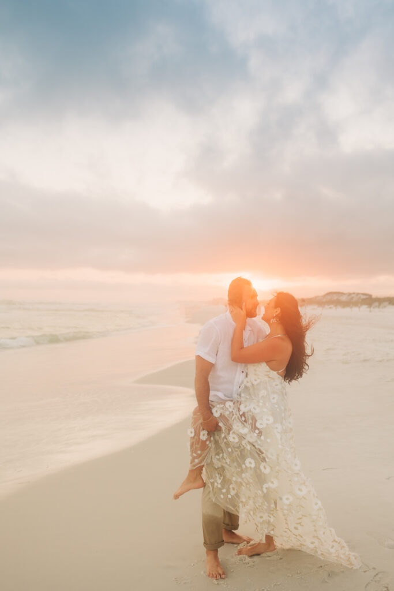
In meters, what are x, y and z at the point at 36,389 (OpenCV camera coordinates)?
(-3.86, 2.25, 9.84)

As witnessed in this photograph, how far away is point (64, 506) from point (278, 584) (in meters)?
2.34

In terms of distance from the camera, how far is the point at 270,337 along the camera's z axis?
10.7 feet

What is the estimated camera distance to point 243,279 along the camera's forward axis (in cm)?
332

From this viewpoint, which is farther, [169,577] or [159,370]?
[159,370]

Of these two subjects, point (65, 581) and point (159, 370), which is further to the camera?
point (159, 370)

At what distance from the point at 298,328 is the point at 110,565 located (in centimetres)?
244

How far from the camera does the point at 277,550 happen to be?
11.2 ft

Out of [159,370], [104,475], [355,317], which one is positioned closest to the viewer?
[104,475]

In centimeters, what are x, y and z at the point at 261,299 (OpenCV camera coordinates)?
(57, 3, 361)

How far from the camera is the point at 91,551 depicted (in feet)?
11.5

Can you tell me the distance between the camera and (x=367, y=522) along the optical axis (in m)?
3.79

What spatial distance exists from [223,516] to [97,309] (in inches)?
2791

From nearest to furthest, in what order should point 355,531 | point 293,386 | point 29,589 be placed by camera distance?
point 29,589, point 355,531, point 293,386

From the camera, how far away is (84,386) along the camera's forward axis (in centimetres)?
1019

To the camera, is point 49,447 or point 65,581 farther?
point 49,447

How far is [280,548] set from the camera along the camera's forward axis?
11.3ft

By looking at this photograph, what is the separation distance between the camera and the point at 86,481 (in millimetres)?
4828

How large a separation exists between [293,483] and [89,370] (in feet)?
33.7

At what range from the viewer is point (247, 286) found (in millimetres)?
3324

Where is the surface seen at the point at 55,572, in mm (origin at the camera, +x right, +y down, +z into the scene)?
(-1113, 2182, 3223)

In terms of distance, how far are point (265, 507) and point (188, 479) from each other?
62 cm

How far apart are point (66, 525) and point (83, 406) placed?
4.49 meters
